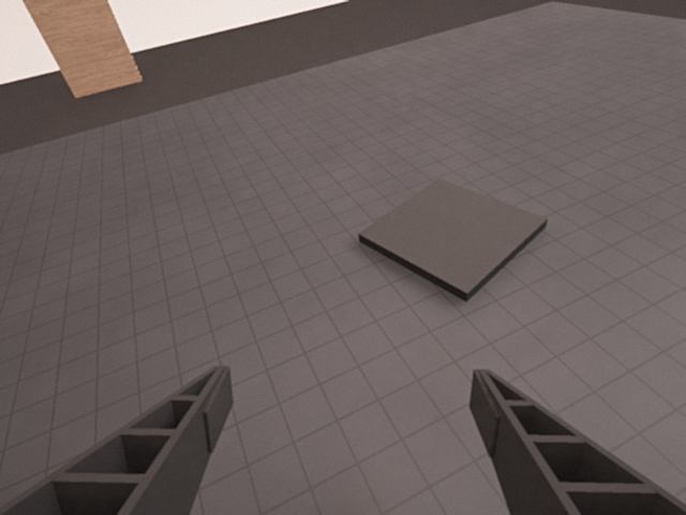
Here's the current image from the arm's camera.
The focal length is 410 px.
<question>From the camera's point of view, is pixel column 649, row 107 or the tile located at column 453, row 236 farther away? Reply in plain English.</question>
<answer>Pixel column 649, row 107 is further.</answer>
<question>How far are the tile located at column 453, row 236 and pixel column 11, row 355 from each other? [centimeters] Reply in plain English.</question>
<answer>Straight line: 25.8 cm.</answer>
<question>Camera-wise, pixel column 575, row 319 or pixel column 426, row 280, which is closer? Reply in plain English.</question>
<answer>Pixel column 575, row 319 is closer to the camera.</answer>
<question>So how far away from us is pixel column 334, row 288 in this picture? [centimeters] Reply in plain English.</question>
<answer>The depth is 23.5 cm.</answer>
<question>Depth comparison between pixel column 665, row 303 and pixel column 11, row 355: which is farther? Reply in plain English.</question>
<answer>The farther one is pixel column 11, row 355.</answer>
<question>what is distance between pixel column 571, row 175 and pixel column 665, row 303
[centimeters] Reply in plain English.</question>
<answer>Around 12.0 cm.</answer>
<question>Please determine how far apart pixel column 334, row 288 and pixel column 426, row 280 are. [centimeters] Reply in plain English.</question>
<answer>5.1 cm or so.</answer>
